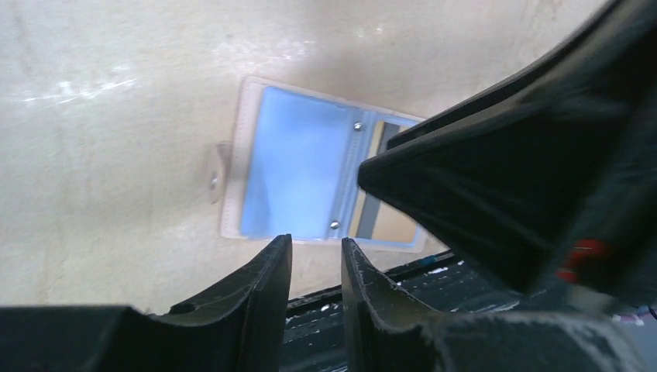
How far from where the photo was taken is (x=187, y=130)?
0.646 ft

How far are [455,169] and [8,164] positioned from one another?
22.2 cm

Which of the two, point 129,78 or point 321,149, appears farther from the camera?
point 321,149

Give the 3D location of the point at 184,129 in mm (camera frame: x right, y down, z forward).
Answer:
(-88, -35, 196)

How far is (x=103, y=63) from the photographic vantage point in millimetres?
175

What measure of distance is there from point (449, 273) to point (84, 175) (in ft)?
0.909

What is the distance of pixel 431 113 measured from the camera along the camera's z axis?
246mm

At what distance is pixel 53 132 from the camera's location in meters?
0.176

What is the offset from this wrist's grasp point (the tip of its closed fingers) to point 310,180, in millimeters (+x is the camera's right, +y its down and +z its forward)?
(-8, -30, 80)

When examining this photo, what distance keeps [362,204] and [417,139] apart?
0.125 m

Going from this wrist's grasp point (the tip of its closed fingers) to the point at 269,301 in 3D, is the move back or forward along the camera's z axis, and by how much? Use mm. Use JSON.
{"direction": "back", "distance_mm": 60}

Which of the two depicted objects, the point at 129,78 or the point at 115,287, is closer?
the point at 129,78

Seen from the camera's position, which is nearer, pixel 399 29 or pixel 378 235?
pixel 399 29

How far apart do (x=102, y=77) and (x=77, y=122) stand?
0.029 meters

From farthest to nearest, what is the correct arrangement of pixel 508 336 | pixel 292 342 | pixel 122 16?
pixel 292 342 → pixel 122 16 → pixel 508 336

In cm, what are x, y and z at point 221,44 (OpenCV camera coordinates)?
(-6.4, -8.3, 19.1)

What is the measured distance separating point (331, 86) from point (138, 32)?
4.43 inches

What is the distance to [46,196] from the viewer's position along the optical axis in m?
0.183

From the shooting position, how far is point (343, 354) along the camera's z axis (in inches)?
10.90

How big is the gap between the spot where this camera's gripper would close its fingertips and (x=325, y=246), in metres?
0.102

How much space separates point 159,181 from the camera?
200 millimetres

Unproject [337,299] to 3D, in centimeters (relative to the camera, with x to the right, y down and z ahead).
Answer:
(0.3, 8.8, 26.5)

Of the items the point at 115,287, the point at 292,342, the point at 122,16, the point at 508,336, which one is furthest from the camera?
the point at 292,342

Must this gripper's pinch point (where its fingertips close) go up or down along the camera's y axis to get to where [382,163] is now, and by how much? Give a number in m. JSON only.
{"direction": "up", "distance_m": 0.035}

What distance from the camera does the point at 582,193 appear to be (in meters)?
0.091

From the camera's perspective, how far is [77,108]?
17.7cm

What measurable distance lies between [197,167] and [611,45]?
197mm
